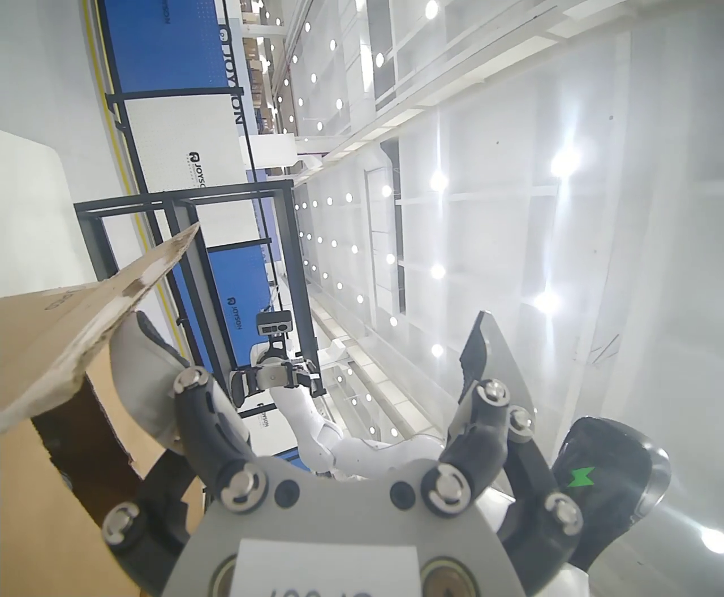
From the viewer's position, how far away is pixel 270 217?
299.7 cm

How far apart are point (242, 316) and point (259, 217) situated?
1.126 metres

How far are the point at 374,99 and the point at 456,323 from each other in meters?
4.431

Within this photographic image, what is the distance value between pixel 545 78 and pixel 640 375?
13.625 ft

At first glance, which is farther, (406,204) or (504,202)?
(406,204)

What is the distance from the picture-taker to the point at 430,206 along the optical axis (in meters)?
4.973

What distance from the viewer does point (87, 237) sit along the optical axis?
2.928ft

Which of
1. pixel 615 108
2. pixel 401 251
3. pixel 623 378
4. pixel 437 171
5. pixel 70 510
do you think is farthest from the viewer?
pixel 401 251

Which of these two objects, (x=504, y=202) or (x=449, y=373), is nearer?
(x=504, y=202)

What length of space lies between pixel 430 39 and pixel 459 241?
3.139 meters

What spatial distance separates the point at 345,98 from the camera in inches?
199.19

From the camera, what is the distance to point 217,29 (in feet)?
7.183

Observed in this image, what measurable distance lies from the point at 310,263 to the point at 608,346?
6.290 metres

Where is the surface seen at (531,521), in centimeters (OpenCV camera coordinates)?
(4.8, 5.6, 6.5)

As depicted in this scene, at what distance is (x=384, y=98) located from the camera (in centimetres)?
478.7

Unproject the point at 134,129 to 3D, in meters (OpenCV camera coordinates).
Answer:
(-1.844, -1.523, 2.226)

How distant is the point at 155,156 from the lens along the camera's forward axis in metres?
2.329

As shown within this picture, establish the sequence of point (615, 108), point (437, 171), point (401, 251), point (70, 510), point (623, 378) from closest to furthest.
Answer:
point (70, 510) < point (615, 108) < point (623, 378) < point (437, 171) < point (401, 251)

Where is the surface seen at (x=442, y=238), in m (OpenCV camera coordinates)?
(1.775, -1.203, 4.978)

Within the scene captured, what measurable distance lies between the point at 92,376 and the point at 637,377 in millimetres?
5318

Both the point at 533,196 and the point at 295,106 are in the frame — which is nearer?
the point at 533,196

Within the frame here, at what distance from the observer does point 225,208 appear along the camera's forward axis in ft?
8.867

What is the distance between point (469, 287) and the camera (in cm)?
478.7
